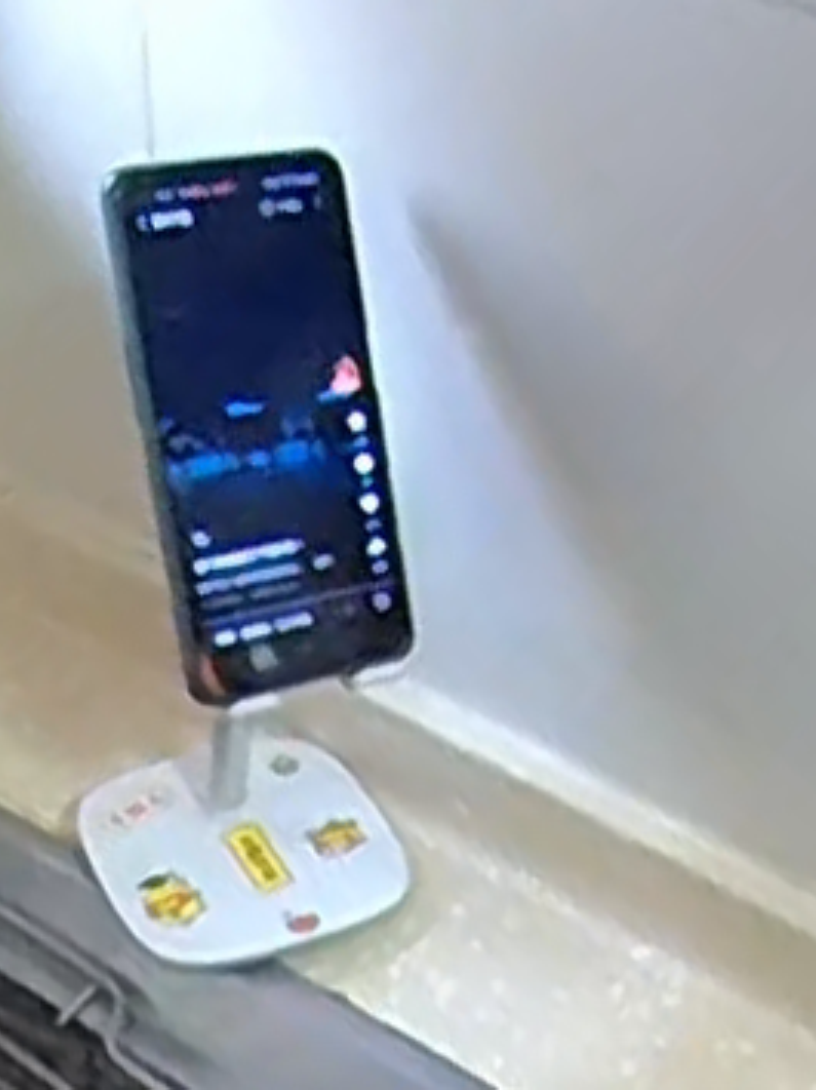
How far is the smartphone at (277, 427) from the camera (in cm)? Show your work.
Edge pixels: (213, 158), (302, 685)
Real span across the line of sight ≈ 16.7 cm
Span in the image = √((302 − 213)² + (685 − 158)²) = 534 px
Focal length ≈ 1850 px
Depth = focal length × real span ÷ span in the image = 1850 × 16.7 ÷ 534 = 57.9 cm
